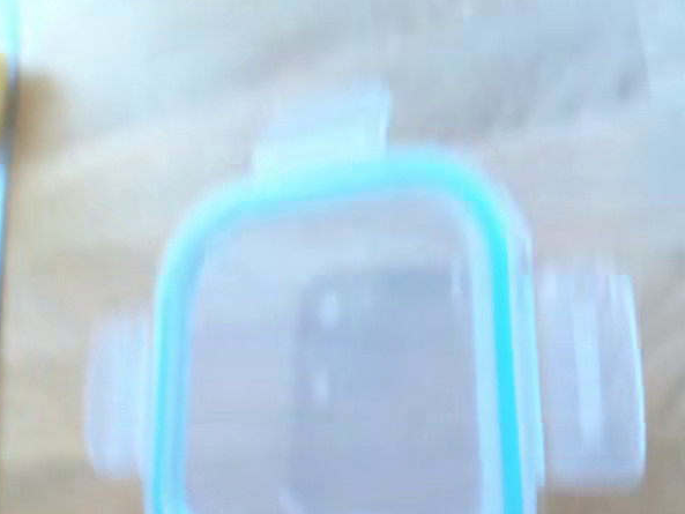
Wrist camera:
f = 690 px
**Please tell me the depth of point <90, 299> as seen from the camera.
(1) 71 centimeters
(2) 33 centimeters**
(2)

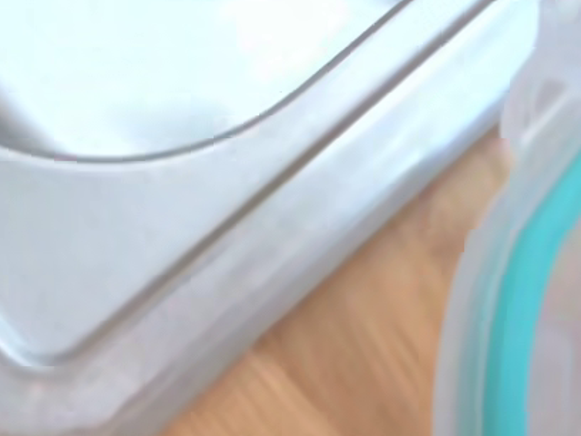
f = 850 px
**Please tell me the depth of point <151, 200> as seen from the camera.
(1) 23 centimeters
(2) 112 centimeters
(3) 244 centimeters
(4) 51 centimeters**
(1)

